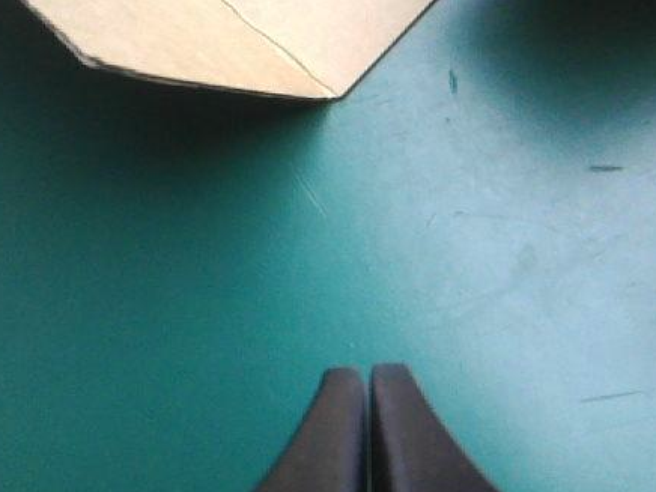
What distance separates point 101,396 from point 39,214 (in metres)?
0.058

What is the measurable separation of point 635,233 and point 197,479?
0.434ft

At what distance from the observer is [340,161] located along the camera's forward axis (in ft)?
0.698

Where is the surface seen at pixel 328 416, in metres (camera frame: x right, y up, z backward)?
(0.000, -0.022, -0.099)

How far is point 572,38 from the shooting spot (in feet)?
0.687

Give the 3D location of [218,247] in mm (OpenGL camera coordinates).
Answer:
(-31, 0, -213)

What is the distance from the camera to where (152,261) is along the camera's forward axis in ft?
0.707

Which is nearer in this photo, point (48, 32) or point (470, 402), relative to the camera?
point (470, 402)

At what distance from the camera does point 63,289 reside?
0.218m

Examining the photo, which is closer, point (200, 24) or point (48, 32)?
point (200, 24)

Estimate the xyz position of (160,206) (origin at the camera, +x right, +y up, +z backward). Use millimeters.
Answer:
(-49, 11, -219)

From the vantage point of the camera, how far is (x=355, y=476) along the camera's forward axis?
0.088 metres

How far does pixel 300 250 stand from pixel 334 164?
2.7 centimetres

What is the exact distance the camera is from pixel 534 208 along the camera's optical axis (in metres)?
0.200

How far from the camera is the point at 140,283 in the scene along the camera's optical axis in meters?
0.214

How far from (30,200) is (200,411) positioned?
0.082 meters

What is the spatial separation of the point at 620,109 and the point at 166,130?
0.131 metres

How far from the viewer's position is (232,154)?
0.718ft

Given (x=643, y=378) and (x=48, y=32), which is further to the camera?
(x=48, y=32)

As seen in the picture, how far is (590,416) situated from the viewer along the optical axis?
7.35 inches

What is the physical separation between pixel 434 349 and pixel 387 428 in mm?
104
